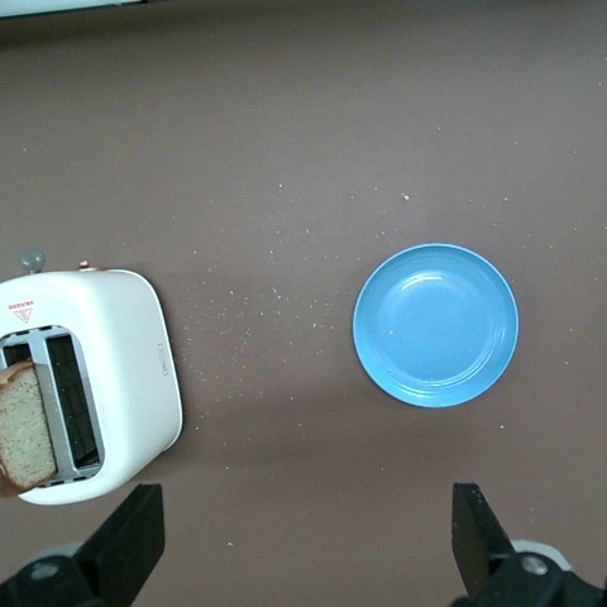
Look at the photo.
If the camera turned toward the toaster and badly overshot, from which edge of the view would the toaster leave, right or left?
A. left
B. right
B
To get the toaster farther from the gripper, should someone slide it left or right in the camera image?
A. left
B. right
A
